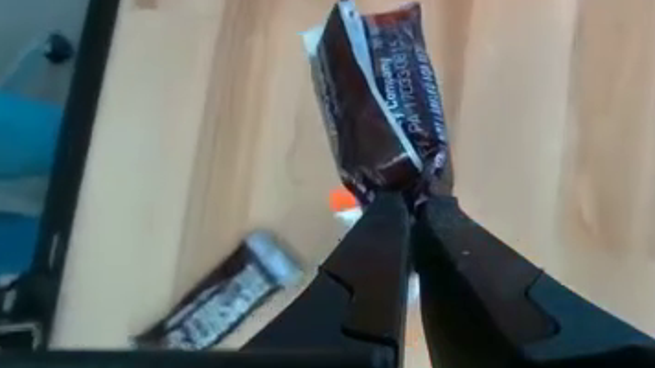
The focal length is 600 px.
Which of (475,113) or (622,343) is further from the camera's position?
(475,113)

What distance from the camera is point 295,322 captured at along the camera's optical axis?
0.065m

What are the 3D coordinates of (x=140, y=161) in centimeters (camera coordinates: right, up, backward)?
(-9.2, 1.2, -30.5)

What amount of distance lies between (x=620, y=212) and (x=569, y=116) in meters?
0.043

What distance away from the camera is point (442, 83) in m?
0.256

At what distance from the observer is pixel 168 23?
0.308 meters

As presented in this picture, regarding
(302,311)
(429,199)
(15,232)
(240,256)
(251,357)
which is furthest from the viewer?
(15,232)

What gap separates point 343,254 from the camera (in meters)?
0.082

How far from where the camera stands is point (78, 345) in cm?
30.5

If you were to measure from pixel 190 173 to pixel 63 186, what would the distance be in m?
0.075

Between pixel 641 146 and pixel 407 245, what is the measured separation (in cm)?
18.0

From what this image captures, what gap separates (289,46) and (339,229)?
90mm

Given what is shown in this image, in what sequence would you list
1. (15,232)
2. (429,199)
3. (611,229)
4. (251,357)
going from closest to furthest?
(251,357) → (429,199) → (611,229) → (15,232)

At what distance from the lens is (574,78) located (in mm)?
238

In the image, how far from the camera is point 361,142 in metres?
0.115

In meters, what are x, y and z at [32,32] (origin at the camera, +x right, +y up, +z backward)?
(-0.687, 0.356, -1.409)

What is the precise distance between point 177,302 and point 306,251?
68 mm

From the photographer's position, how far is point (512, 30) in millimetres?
248

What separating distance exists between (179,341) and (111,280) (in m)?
0.055

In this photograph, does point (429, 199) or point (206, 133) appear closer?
point (429, 199)

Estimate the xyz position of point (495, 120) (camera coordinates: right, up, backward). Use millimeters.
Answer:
(71, 27, -247)

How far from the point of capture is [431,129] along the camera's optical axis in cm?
11.5

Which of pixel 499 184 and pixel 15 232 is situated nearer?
pixel 499 184
